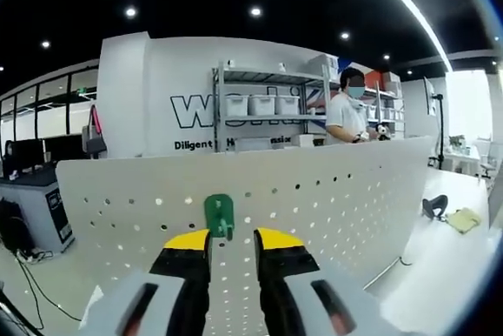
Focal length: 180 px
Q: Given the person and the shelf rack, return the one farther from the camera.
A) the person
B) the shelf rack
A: B
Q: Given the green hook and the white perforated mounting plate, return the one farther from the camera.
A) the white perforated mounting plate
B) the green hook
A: A
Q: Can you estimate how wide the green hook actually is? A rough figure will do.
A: 25 mm
